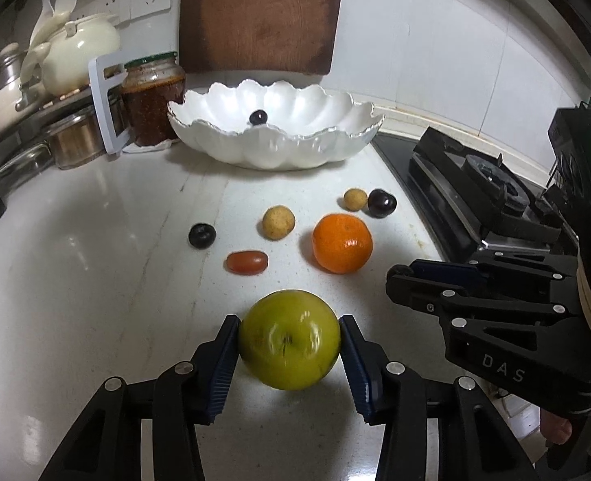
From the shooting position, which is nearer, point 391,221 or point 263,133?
point 263,133

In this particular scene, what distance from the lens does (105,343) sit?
12.2cm

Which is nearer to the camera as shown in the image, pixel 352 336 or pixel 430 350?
pixel 352 336

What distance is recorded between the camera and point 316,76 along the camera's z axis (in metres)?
0.40

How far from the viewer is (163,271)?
17.0 cm

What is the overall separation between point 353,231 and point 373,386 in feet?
0.39

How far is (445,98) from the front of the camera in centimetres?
41.3

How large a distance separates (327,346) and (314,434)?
0.06 m

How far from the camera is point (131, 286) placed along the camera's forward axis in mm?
156

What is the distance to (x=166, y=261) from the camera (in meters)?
0.18

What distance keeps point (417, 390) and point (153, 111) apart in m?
0.40

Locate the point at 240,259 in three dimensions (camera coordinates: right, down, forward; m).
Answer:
(-0.038, 0.013, 0.169)

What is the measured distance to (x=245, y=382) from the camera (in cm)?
12.2

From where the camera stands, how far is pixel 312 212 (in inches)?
9.16

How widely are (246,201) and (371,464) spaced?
0.23 meters

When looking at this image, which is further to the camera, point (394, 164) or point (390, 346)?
point (394, 164)

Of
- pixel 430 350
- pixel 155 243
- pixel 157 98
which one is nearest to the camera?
pixel 430 350

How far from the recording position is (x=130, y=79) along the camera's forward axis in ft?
0.79

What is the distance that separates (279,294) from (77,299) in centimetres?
17.1

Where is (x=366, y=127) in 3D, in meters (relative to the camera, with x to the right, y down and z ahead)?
(0.097, -0.156, 0.312)

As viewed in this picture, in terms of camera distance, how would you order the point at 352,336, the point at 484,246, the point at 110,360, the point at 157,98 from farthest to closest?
the point at 157,98 > the point at 484,246 > the point at 110,360 > the point at 352,336

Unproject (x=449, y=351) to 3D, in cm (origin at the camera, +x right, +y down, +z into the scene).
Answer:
(6.4, 4.4, 8.1)

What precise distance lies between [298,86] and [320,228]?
1.217 feet
